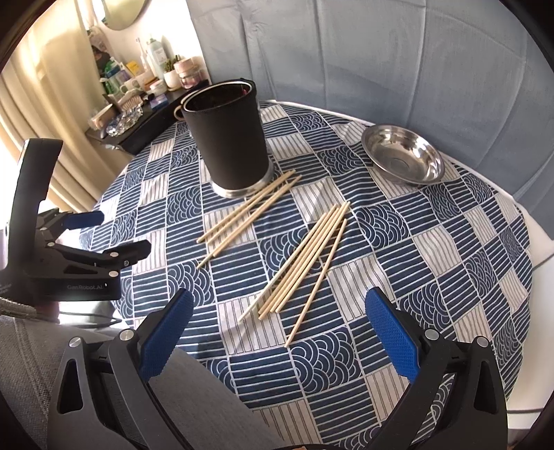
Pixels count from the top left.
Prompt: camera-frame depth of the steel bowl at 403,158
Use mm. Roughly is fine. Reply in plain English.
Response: Looks like 355 mm.

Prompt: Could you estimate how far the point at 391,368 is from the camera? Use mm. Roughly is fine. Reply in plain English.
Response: 190 mm.

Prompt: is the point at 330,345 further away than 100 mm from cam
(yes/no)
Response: yes

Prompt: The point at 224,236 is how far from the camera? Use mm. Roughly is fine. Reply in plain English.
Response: Depth: 314 mm.

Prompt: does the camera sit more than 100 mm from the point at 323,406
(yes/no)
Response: yes

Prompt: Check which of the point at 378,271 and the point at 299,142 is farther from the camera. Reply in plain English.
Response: The point at 299,142 lies farther out.

